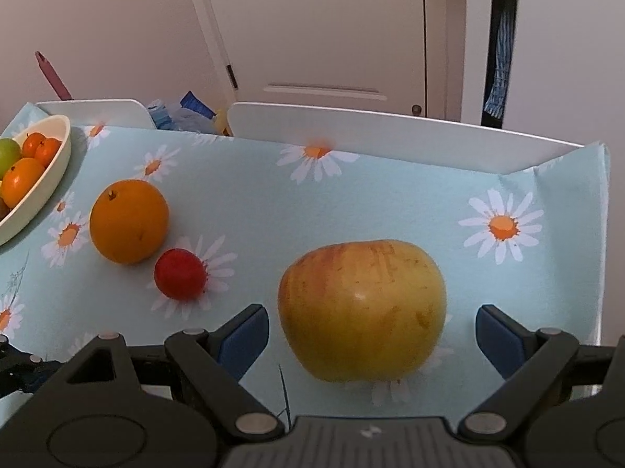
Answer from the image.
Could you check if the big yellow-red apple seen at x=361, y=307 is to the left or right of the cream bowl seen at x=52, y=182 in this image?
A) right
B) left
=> A
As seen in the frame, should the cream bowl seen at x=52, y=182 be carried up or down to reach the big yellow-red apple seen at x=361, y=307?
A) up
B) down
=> B
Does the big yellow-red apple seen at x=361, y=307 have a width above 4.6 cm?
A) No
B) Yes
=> B
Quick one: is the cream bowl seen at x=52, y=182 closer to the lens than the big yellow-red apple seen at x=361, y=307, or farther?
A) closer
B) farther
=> B
